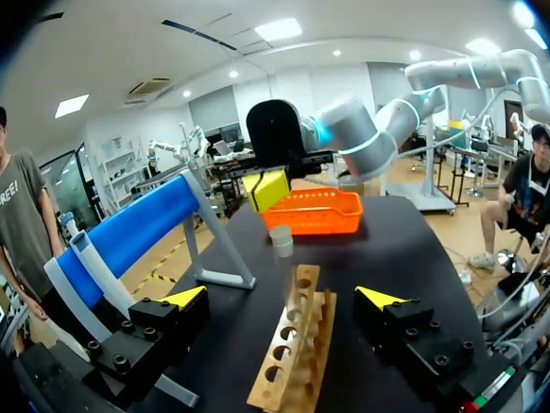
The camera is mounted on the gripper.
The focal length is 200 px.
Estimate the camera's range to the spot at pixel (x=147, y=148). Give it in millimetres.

4277

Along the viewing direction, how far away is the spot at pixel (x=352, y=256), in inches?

17.5

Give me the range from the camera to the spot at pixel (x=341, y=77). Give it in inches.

162.1

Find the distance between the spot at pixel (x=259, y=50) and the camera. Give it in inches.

116.2

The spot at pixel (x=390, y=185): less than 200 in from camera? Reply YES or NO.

YES.

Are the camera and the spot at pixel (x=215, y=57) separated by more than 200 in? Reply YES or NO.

NO.

